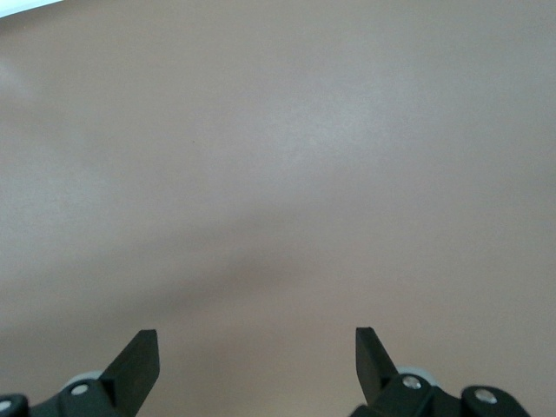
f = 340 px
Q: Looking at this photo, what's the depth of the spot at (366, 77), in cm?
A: 58.8 centimeters
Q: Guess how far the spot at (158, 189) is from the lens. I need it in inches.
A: 24.3 inches
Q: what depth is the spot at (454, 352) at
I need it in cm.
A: 65.2 centimeters
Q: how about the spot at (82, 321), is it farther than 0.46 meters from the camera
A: Yes
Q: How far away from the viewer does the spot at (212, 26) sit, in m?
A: 0.580 meters
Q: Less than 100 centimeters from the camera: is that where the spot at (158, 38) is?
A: Yes
